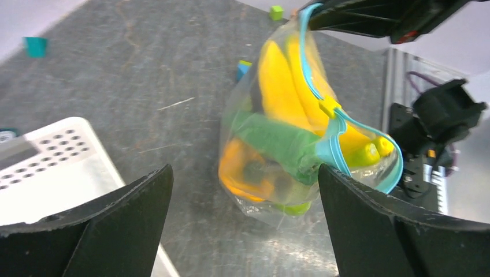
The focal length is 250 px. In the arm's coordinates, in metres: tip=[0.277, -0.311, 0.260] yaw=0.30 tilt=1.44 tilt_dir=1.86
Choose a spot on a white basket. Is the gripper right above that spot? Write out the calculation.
White basket: at (56, 154)
Spot straight below the gripper: (227, 242)
Gap right in the image ≈ -0.241 m
Gap up in the image ≈ 0.101 m
Image right, in the arm's axes = (cos(yaw), sin(yaw)) = (cos(0.30), sin(0.30)) = (0.955, 0.296)
Image up, in the arm's axes = (-sin(yaw), cos(yaw)) = (-0.296, 0.955)
Move = gap right × image right + gap up × image up = -0.241 × (0.955, 0.296) + 0.101 × (-0.296, 0.955) = (-0.260, 0.025) m
New position = tip + move = (0.277, -0.311) + (-0.260, 0.025) = (0.017, -0.286) m
Distance to move = √((-0.260)² + 0.025²) = 0.261 m
Lined up (within 0.02 m)? 0.261 ≥ 0.02, so no
